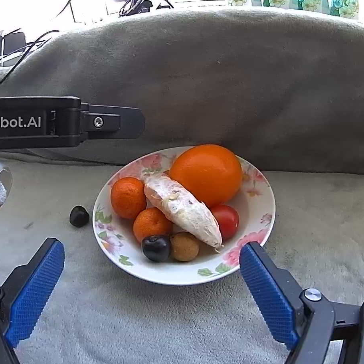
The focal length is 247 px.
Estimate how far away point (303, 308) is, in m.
0.06
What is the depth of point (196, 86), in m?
0.25
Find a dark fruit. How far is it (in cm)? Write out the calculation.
Position in the image: (157, 247)
Edges: (141, 249), (171, 248)
Apparent size = sqrt((171 - 141)^2 + (249 - 248)^2) = 30 px
True size ≈ 2.4 cm
Distance = focal length * true size / apparent size = 247 * 2.4 / 30 = 19.8 cm
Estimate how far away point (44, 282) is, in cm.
8.9
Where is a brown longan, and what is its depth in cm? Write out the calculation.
Position in the image: (184, 246)
Edges: (171, 247), (199, 247)
Apparent size = 199 - 171 = 28 px
True size ≈ 2.4 cm
Distance = focal length * true size / apparent size = 247 * 2.4 / 28 = 21.2 cm
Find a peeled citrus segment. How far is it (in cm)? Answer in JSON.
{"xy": [182, 209], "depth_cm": 19.8}
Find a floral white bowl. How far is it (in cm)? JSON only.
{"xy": [260, 199], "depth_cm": 22.1}
